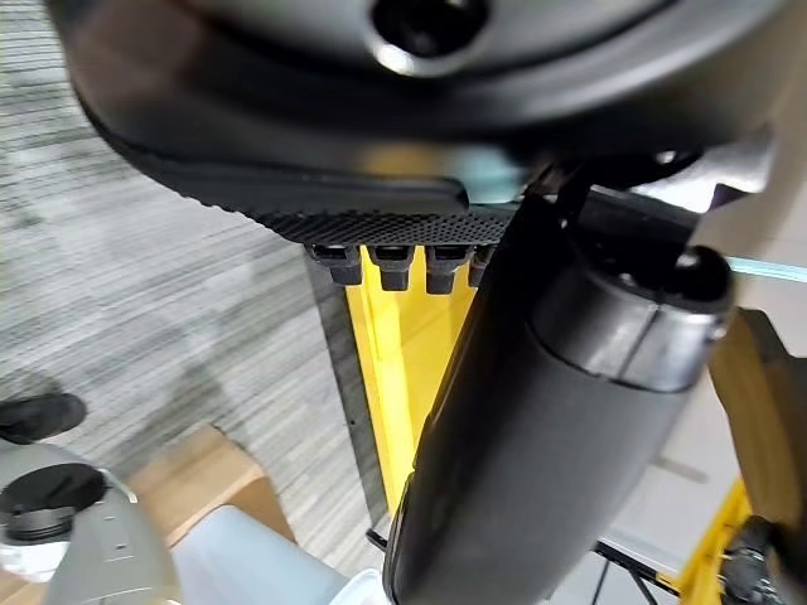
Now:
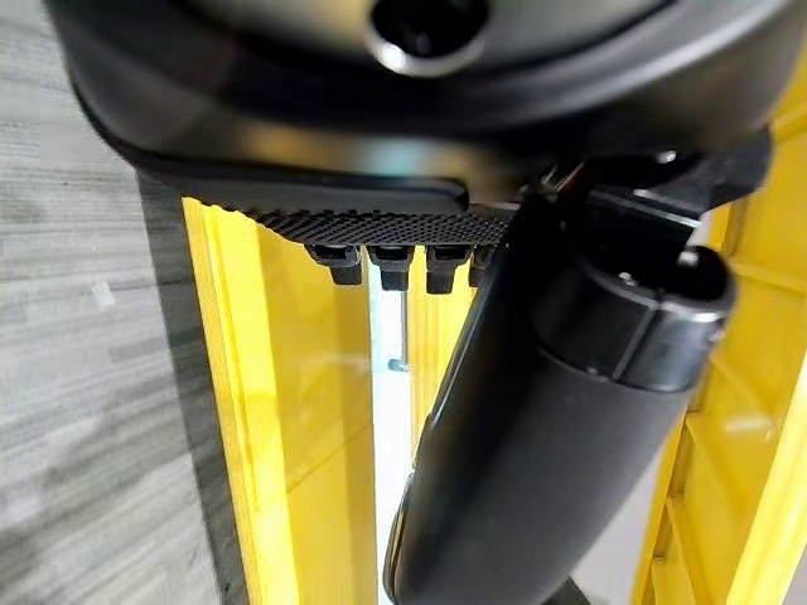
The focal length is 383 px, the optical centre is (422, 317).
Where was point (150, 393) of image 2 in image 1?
[282, 254]
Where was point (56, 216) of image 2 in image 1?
hidden
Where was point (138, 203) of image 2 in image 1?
hidden
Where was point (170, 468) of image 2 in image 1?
[303, 319]
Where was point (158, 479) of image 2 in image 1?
[295, 329]
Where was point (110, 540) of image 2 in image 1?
[265, 373]
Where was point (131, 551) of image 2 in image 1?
[281, 383]
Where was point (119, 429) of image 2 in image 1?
[261, 283]
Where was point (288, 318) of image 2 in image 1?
hidden
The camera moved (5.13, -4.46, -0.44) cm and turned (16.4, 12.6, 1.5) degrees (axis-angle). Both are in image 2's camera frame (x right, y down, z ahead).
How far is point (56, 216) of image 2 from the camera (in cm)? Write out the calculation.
Match in image 1: hidden, so can't triangulate
Depth ≈ 57.8 cm
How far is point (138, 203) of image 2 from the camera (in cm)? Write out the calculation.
Match in image 1: hidden, so can't triangulate
Depth ≈ 67.9 cm
